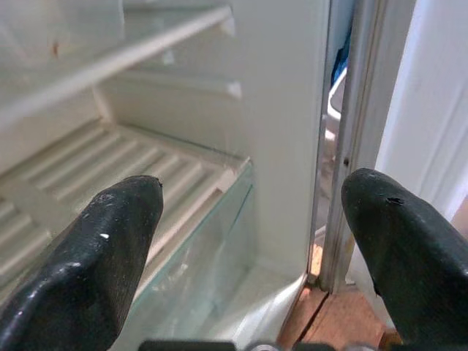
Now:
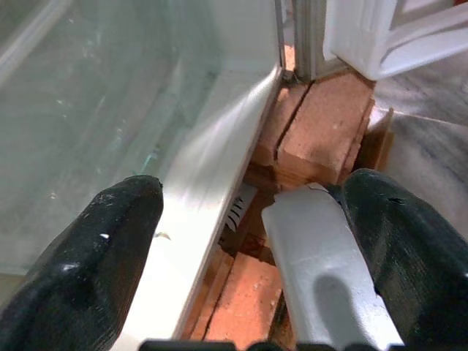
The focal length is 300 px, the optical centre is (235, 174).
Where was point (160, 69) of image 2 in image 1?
[207, 280]
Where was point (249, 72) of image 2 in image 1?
[279, 273]
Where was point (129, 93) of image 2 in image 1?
[178, 307]
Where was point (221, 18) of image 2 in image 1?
[265, 234]
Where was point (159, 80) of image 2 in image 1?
[204, 287]
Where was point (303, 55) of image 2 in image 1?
[328, 273]
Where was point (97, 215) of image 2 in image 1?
on the gripper
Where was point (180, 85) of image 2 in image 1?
[219, 285]
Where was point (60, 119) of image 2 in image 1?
out of view
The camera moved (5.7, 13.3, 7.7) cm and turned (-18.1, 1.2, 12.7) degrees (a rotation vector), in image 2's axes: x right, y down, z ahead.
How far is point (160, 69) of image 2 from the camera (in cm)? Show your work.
In image 1: (207, 280)
Lens distortion: small
With the camera's turn undone = (207, 280) rotated by (18.1, -1.2, -12.7) degrees = (215, 186)
Parallax in y = 186 − 69 = 117 px
Pixels from centre = 186 − 174 = 12 px
Depth = (focal length × move down − pixels from centre × move ahead) / parallax = (300 × 13.3 − 12 × 7.7) / 117 = (3990 − 92.4) / 117 = 3897.6 / 117 = 33.3 cm
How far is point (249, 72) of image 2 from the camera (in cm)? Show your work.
In image 1: (279, 273)
Lens distortion: small
With the camera's turn undone = (279, 273) rotated by (18.1, -1.2, -12.7) degrees = (280, 165)
Parallax in y = 165 − 72 = 93 px
Pixels from centre = 165 − 174 = -9 px
Depth = (focal length × move down − pixels from centre × move ahead) / parallax = (300 × 13.3 − (-9) × 7.7) / 93 = (3990 − (-69.3)) / 93 = 4059.3 / 93 = 43.6 cm
